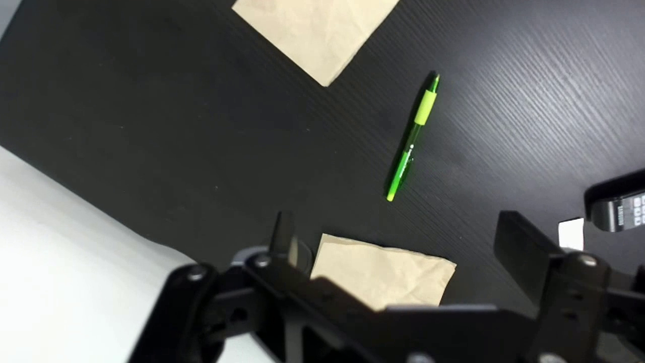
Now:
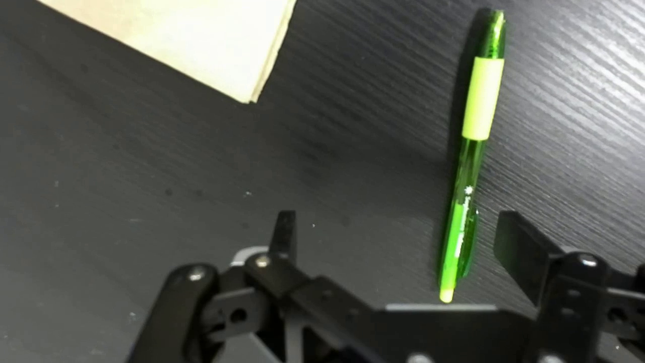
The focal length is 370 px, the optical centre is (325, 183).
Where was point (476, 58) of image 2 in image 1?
[426, 90]
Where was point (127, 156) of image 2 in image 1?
[252, 97]
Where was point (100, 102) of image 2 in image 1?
[249, 68]
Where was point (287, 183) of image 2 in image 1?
[329, 128]
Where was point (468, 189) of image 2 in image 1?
[412, 146]
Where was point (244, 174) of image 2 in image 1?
[309, 119]
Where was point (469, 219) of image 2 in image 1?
[409, 160]
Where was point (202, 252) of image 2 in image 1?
[272, 156]
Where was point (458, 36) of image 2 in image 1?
[421, 79]
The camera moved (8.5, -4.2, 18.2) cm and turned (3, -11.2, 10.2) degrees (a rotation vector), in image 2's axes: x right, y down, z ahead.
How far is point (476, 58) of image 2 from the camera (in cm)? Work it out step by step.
Same point in image 1: (426, 90)
Lens distortion: small
With the camera's turn undone = (426, 90) rotated by (-3, 11.2, -10.2) degrees = (489, 80)
Shift in y = 80 - 58 = 22 px
Pixels from centre = 80 - 183 = -103 px
Depth = (focal length · move down - pixels from centre · move ahead) / shift = (370 · (-4.2) - (-103) · 18.2) / 22 = (-1554 - (-1874.6)) / 22 = 320.6 / 22 = 14.6 cm
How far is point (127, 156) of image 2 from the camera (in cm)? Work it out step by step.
Same point in image 1: (252, 97)
Lens distortion: small
With the camera's turn undone = (252, 97) rotated by (-3, 11.2, -10.2) degrees = (313, 126)
Shift in x = 313 - 127 = 186 px
Pixels from centre = 313 - 325 = -12 px
Depth = (focal length · move right - pixels from centre · move ahead) / shift = (370 · 8.5 - (-12) · 18.2) / 186 = (3145 - (-218.4)) / 186 = 3363.4 / 186 = 18.1 cm
